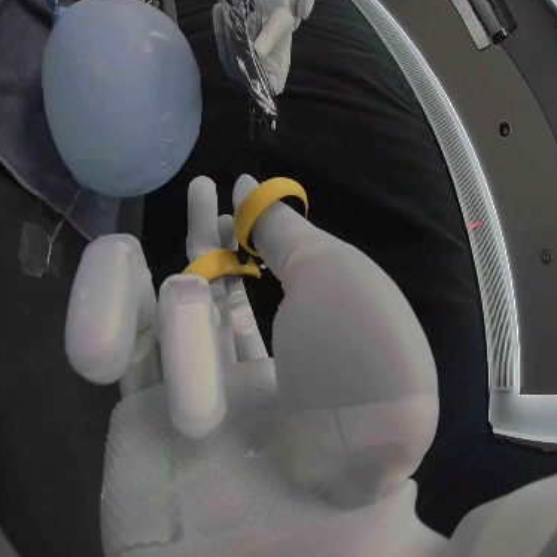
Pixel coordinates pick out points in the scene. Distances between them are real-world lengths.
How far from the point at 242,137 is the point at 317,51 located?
0.903 metres

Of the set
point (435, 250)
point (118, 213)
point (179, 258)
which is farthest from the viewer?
point (435, 250)

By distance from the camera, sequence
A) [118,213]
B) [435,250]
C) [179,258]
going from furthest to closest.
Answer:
[435,250]
[179,258]
[118,213]

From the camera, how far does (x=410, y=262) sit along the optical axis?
2.848 feet

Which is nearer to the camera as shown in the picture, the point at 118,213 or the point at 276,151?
the point at 118,213

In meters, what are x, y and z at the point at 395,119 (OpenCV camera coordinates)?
(0.792, -0.841, 1.043)

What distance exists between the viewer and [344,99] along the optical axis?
0.987 metres

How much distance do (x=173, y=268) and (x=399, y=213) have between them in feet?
3.515

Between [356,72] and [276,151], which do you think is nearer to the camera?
[276,151]

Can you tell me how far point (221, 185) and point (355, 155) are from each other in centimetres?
68.3

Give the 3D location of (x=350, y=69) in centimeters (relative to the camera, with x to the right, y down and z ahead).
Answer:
(52.2, -118.1, 106.1)

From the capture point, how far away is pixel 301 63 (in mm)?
986

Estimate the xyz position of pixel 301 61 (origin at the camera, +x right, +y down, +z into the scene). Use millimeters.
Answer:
(155, -1116, 989)

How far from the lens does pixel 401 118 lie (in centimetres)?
106.0

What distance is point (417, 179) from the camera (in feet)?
3.194

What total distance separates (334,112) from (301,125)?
24.4 centimetres

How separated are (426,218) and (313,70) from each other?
1.000 metres

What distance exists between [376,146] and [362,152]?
12.3 cm

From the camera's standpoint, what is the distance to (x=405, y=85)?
1166 millimetres

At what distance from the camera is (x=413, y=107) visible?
1.119m

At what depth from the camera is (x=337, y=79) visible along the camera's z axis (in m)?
1.012

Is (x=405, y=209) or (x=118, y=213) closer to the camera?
(x=118, y=213)

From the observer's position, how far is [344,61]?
42.03 inches
